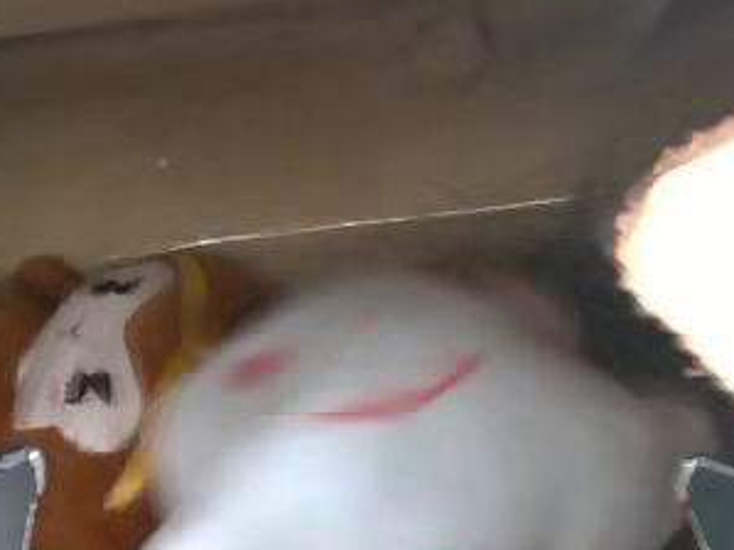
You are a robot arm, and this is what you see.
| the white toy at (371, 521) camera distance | 0.141 meters |
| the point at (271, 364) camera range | 0.174 meters |
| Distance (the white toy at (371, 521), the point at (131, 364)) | 0.068 meters |
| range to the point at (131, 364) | 0.186 meters |
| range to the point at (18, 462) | 0.101 meters |
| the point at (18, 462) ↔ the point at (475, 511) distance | 0.071 meters |
